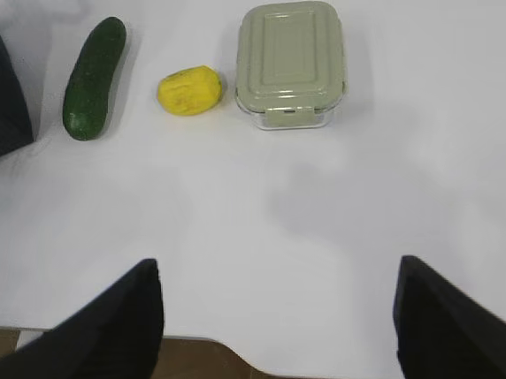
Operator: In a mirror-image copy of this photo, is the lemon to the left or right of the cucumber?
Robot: Left
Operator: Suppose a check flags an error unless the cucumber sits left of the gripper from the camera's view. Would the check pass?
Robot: Yes
